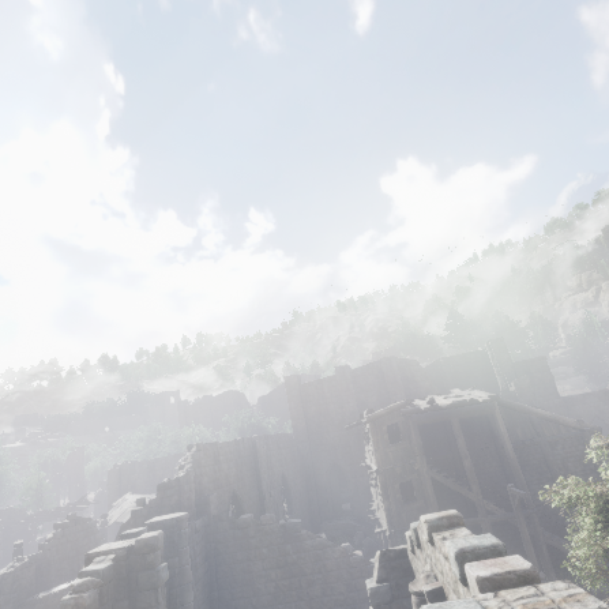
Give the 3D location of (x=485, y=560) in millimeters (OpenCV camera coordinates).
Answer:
(2449, 3456, 6199)

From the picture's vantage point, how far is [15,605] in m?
23.0

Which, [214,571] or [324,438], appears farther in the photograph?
[324,438]

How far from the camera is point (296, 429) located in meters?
40.5

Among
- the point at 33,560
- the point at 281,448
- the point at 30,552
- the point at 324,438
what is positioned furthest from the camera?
the point at 30,552

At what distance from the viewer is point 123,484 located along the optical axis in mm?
44837

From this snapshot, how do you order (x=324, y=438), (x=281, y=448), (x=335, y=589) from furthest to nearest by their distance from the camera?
(x=324, y=438)
(x=281, y=448)
(x=335, y=589)

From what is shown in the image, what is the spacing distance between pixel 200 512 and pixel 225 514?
313 centimetres

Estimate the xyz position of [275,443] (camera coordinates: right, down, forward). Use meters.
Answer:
(-2.19, 10.73, 34.70)

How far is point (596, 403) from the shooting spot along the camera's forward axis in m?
47.2

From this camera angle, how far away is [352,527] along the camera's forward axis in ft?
116

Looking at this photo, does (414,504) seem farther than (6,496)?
No

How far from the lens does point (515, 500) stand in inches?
821

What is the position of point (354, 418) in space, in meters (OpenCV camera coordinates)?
(4.43, 10.05, 39.19)

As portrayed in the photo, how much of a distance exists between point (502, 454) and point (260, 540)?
13766 millimetres

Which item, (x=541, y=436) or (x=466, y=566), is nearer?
(x=466, y=566)

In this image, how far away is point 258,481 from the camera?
30189 mm

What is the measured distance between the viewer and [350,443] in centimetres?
3883

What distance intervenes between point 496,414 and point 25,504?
52.4 meters

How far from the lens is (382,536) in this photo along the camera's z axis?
26856mm

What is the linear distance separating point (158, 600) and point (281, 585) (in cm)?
970

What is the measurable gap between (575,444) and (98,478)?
250 ft

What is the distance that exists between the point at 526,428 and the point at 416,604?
1932cm
